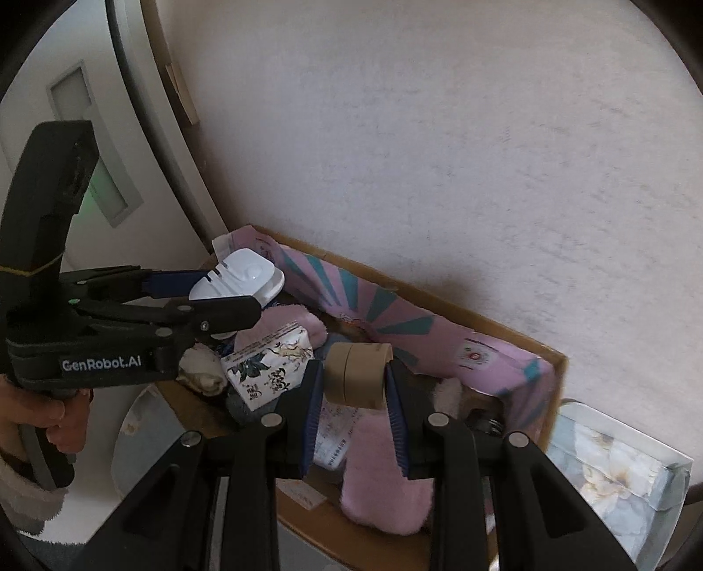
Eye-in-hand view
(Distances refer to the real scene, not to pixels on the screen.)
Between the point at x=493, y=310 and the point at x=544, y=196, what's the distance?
8.5 cm.
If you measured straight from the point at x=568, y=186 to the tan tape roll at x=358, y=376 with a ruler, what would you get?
12.7 cm.
